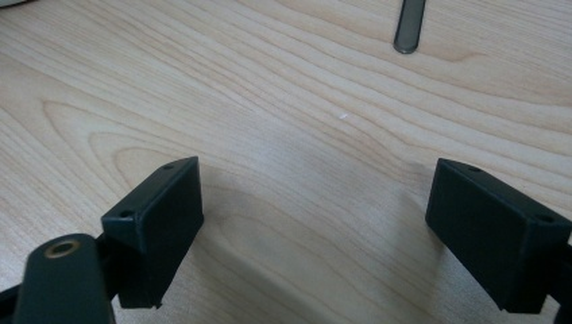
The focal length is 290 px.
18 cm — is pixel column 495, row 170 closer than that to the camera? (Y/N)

Y.

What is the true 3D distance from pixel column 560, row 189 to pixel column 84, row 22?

It comes to 22.9 cm.

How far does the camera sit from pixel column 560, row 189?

Around 10.8 cm.

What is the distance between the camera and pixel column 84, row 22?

It's about 15.4 cm away.

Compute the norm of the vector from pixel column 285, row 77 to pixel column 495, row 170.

Best guess: 9.4 cm.

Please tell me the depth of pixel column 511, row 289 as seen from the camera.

Approximately 6.2 cm.

